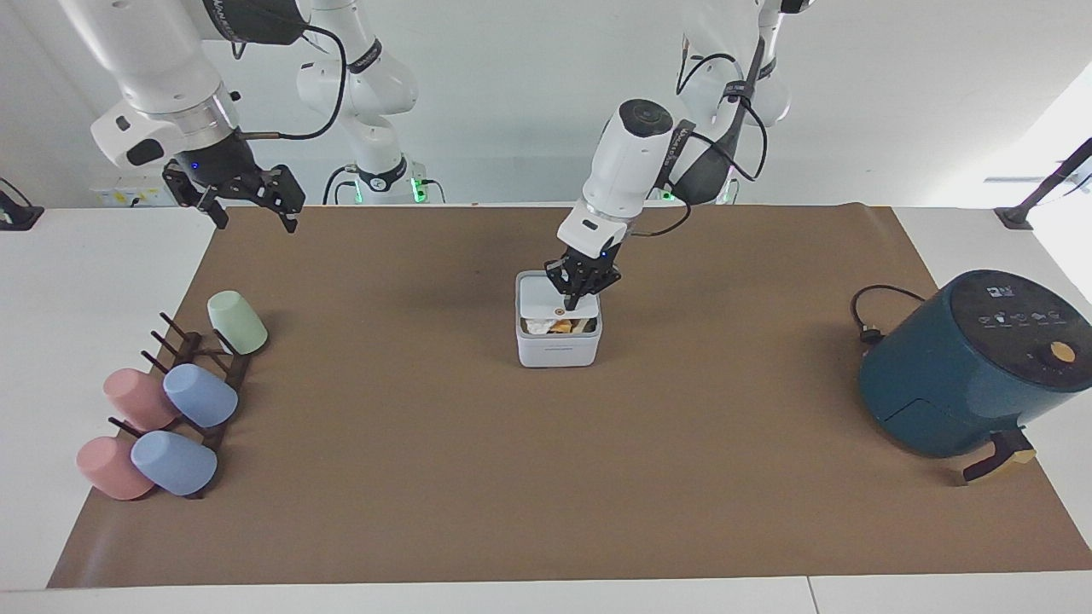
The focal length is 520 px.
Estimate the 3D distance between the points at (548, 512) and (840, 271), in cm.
81.5
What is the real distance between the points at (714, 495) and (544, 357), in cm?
36.5
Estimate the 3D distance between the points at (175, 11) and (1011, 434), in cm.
117.6
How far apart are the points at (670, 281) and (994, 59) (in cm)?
147.9
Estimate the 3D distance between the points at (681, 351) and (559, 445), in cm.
30.7
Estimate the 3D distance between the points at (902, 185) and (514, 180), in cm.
154.4
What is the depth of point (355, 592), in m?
0.769
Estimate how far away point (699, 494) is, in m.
0.860
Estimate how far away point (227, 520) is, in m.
0.820
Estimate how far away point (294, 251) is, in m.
1.148
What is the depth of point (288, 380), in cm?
96.5
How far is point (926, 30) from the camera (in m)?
1.578
